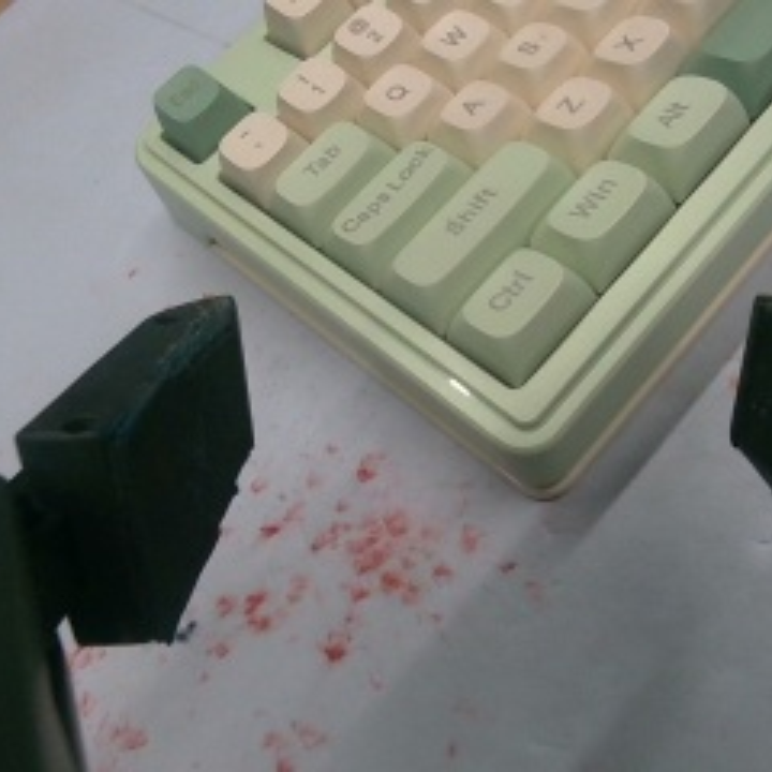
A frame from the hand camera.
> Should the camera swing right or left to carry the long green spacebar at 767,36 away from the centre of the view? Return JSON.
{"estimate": "left"}
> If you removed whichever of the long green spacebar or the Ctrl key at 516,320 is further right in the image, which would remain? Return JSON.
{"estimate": "the Ctrl key"}
